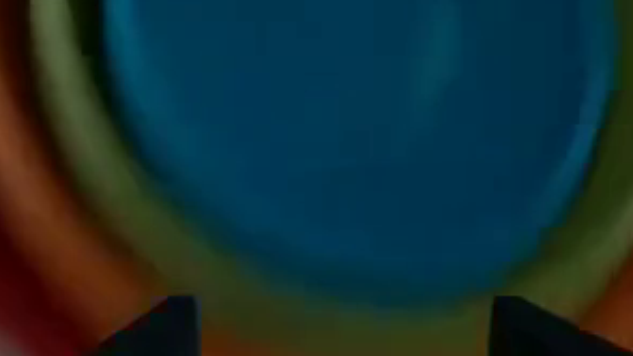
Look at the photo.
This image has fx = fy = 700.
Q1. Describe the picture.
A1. A blurry, dark close-up shows nested round items in blue, green, orange and red, with two black gripper tips at the bottom edge.

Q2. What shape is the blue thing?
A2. It is round, with its top cut off by the edge of the photo.

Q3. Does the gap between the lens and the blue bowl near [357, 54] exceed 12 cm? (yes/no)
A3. yes

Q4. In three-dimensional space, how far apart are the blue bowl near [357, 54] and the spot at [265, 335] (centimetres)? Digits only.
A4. 8.3

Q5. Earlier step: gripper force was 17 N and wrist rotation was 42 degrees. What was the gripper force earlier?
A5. 17 N

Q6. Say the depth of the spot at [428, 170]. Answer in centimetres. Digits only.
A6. 19.8

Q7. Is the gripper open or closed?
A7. It is open.

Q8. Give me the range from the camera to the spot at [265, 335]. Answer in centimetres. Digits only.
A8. 16.8

